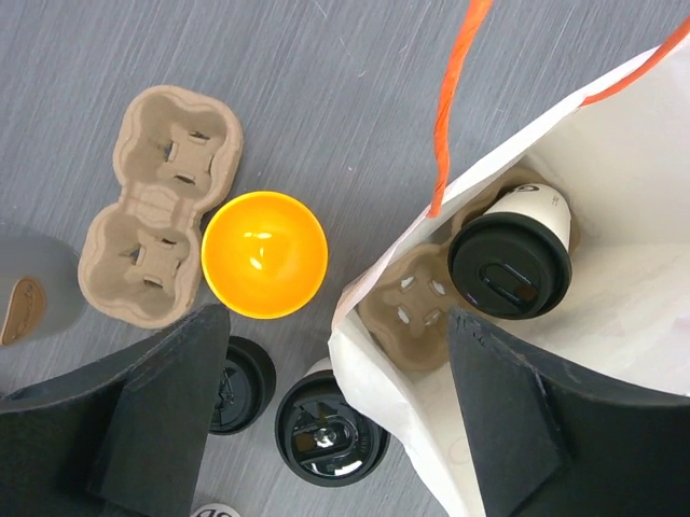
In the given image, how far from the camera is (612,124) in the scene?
26.7 centimetres

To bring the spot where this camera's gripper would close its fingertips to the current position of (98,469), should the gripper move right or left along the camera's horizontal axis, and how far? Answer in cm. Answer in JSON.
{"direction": "left", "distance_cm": 3.8}

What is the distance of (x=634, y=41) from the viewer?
420mm

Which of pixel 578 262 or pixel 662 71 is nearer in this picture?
pixel 662 71

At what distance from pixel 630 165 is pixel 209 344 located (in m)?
0.29

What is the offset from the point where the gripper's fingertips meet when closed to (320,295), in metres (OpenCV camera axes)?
(-0.022, 0.017, 0.281)

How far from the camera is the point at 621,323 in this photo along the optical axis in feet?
0.79

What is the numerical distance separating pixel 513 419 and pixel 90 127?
0.48 m

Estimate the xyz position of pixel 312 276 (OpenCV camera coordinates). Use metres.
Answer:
(-0.031, 0.014, 0.383)

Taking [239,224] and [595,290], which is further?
[239,224]

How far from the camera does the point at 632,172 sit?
0.932 ft

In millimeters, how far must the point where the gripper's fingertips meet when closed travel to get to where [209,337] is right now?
44

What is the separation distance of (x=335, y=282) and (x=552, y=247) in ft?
0.69

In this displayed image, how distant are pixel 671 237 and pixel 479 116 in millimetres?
209

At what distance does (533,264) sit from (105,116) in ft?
1.40

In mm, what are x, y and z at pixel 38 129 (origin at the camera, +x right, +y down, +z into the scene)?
(-316, -134, 429)

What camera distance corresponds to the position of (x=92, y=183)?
43.0cm

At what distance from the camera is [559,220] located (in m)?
0.32

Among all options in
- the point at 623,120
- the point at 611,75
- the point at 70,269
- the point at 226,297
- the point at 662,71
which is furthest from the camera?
the point at 70,269

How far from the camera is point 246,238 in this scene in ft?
1.31

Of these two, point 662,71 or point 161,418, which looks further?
point 662,71

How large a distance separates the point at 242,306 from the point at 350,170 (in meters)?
0.17

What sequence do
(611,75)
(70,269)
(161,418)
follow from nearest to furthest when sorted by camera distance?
(161,418) < (611,75) < (70,269)

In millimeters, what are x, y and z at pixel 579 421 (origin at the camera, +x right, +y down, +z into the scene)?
(38, 26, 68)

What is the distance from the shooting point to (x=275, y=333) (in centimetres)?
43.2

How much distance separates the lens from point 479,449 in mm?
115

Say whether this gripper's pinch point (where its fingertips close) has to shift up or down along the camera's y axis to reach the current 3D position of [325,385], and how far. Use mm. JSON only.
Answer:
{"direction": "down", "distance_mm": 74}
